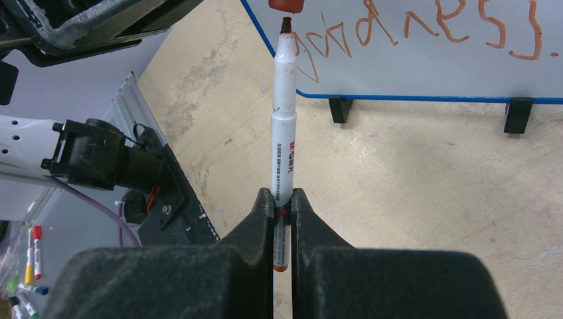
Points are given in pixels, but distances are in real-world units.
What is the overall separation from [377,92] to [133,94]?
542 millimetres

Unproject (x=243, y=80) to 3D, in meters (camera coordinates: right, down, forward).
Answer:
(-0.064, -0.123, 0.428)

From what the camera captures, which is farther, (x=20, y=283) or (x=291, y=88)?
(x=20, y=283)

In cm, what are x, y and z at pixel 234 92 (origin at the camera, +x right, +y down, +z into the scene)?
(-7.8, -10.7, 43.4)

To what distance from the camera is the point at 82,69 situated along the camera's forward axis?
589 mm

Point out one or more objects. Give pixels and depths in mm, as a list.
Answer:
- marker [284,126]: 106 mm

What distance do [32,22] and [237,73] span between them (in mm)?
374

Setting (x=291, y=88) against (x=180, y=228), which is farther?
(x=180, y=228)

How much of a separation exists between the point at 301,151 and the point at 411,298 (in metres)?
0.310

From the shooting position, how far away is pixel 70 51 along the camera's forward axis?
8.9 cm

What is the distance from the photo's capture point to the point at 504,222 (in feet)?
0.715

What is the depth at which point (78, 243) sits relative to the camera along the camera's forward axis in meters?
0.573

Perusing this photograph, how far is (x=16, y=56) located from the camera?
513mm

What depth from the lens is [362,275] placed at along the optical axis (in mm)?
33

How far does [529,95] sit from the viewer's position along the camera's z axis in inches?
8.13

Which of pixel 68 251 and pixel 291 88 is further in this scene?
pixel 68 251

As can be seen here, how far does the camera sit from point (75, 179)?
35.9cm

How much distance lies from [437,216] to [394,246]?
46mm
